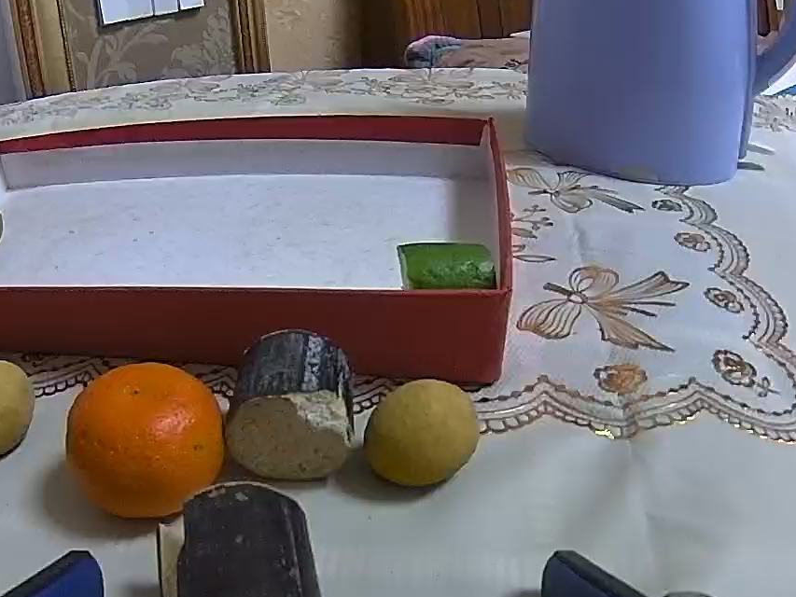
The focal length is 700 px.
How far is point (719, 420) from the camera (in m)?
0.20
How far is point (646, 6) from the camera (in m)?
0.32
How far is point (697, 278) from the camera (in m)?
0.27
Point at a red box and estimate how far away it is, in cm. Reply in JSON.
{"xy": [167, 242], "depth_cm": 32.4}
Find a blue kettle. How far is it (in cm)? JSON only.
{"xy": [645, 64], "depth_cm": 33.7}
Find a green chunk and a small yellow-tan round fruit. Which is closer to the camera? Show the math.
Green chunk: pixel (432, 267), depth ≈ 22.3 cm
Small yellow-tan round fruit: pixel (422, 431), depth ≈ 17.6 cm
Depths: 17.6 < 22.3
Closer to the camera: small yellow-tan round fruit
